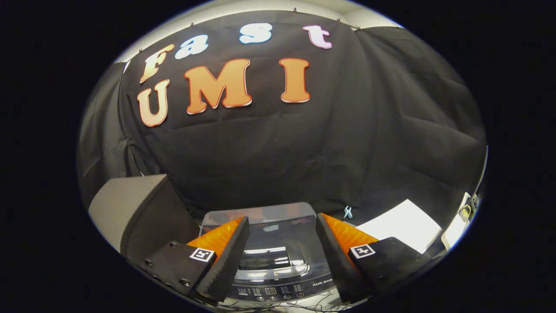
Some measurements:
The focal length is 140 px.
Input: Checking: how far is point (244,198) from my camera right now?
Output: 40 inches.
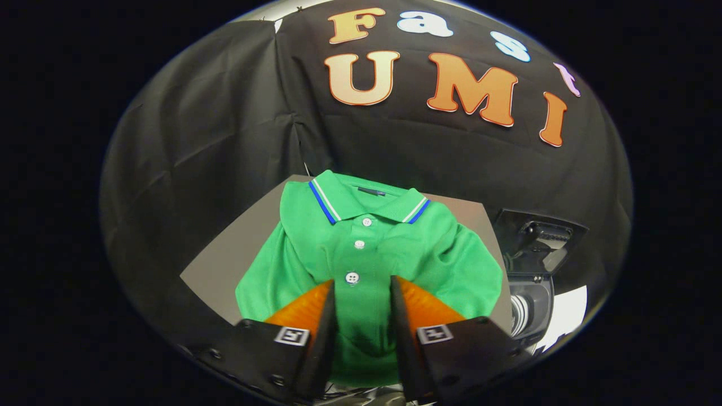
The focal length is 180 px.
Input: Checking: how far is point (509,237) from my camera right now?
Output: 12 inches.
